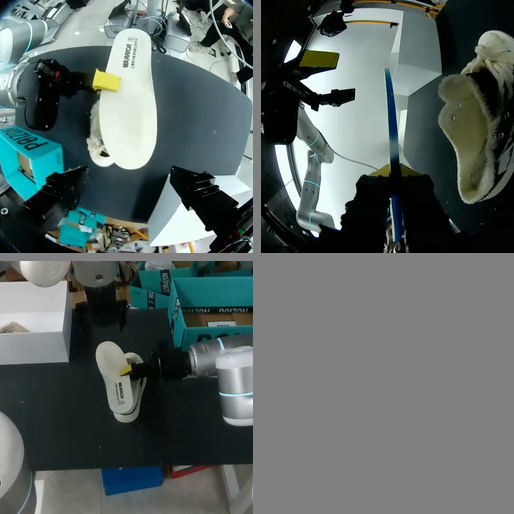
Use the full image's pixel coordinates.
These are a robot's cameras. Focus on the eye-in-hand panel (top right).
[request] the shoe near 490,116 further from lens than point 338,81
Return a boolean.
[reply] False
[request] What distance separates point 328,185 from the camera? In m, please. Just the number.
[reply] 1.329
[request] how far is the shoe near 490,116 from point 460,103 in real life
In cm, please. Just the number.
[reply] 6.2
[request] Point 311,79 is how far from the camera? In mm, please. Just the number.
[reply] 1237
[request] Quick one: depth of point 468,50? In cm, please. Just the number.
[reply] 15.5
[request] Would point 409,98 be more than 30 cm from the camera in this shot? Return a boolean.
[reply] True
